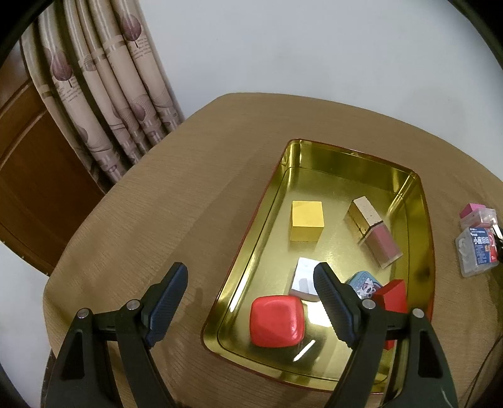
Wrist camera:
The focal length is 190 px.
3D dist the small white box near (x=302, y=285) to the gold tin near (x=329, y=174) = 6 inches
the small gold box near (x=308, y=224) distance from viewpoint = 7 inches
